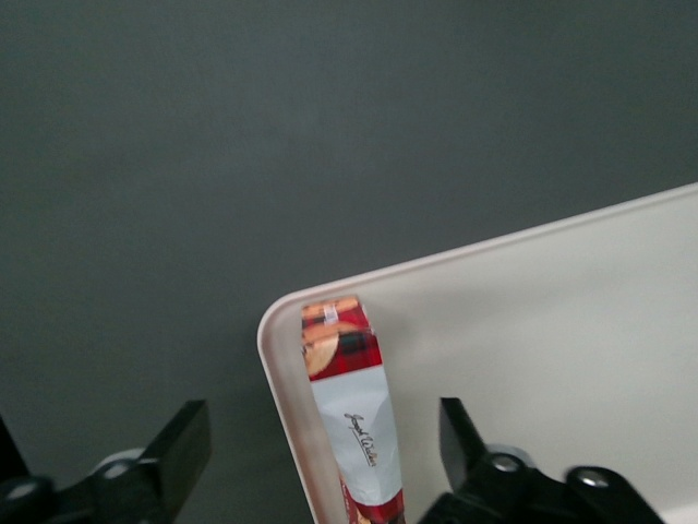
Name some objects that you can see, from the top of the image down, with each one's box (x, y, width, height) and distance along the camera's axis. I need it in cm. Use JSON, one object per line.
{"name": "white plastic tray", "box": [258, 184, 440, 340], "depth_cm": 29.4}
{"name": "red white snack packet", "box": [302, 296, 103, 228], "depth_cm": 20.6}

